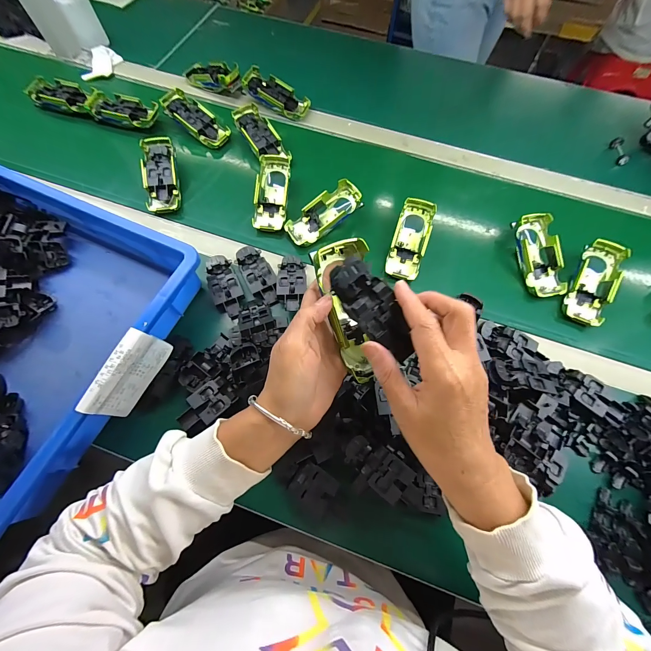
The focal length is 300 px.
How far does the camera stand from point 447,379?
20.7 cm

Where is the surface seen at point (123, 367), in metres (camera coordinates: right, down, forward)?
(-0.230, 0.048, 0.339)

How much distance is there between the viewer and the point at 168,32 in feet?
2.664

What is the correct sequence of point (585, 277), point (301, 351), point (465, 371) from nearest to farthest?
point (465, 371)
point (301, 351)
point (585, 277)

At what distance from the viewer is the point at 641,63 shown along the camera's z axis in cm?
121.7

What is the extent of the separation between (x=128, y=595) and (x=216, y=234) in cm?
46.7

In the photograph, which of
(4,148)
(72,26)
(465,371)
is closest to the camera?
(465,371)

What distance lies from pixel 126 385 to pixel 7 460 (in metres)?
0.157

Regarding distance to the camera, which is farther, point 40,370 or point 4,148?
point 4,148

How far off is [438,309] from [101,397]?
360 millimetres

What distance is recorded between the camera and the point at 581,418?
1.278 feet

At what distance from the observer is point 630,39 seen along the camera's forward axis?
118.2cm

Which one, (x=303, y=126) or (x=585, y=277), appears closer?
(x=585, y=277)

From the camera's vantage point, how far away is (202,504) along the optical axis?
0.249m

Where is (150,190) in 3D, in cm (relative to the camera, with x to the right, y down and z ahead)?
(-29.7, -22.8, 50.6)

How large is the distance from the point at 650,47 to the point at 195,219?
1.861 m

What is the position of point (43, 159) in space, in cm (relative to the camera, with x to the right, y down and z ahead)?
(-53.9, -31.7, 57.0)

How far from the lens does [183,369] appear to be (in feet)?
1.273

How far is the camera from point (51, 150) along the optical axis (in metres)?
0.579

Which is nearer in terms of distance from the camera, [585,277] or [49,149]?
[585,277]

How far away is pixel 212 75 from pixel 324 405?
2.282 feet

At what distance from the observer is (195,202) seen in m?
0.536

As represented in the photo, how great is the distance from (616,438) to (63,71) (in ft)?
4.516
